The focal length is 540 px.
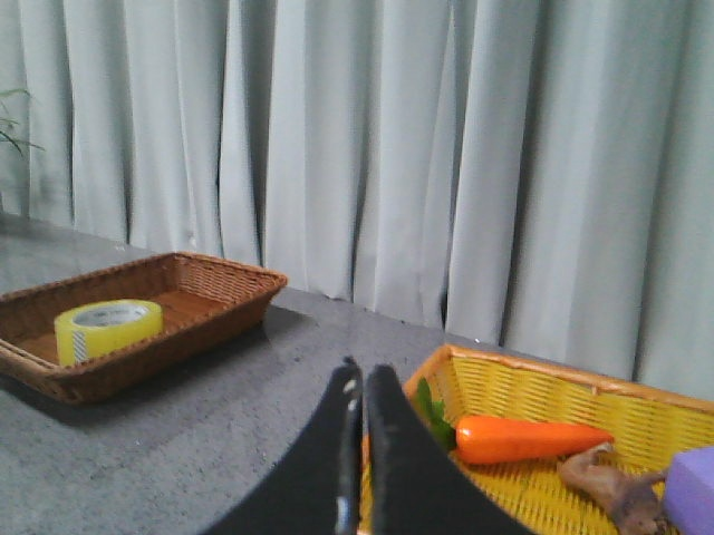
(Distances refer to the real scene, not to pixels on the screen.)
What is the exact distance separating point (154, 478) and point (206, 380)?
0.528 feet

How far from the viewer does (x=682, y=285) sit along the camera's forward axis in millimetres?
617

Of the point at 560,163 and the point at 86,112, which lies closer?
the point at 560,163

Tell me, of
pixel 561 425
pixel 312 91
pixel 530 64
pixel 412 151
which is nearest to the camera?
pixel 561 425

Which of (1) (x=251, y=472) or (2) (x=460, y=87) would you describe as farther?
(2) (x=460, y=87)

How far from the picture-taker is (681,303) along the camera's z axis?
2.039ft

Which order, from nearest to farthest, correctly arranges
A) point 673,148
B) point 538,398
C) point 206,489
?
point 206,489 < point 538,398 < point 673,148

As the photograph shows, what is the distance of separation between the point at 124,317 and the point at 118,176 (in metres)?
0.521

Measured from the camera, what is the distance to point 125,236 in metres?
1.121

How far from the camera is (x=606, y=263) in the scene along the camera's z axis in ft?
2.106

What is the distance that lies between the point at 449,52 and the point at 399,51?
6.3cm

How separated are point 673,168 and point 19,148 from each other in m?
1.248

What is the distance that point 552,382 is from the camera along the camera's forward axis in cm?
53.1

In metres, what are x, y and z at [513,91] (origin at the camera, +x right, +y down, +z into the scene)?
(0.182, -0.195, 0.654)

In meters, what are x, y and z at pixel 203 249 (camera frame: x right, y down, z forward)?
(-0.285, -0.012, 0.989)

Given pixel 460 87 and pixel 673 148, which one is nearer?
pixel 673 148

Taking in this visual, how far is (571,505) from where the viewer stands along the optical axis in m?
0.442

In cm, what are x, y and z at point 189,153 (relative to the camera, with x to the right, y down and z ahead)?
(-29.5, -17.6, 94.0)

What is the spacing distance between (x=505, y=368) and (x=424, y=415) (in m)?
0.119

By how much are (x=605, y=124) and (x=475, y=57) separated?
16.6cm

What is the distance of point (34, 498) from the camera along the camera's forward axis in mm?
434

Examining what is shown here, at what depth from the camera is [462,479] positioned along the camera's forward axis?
7.3 centimetres

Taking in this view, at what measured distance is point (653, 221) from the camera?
2.050 feet
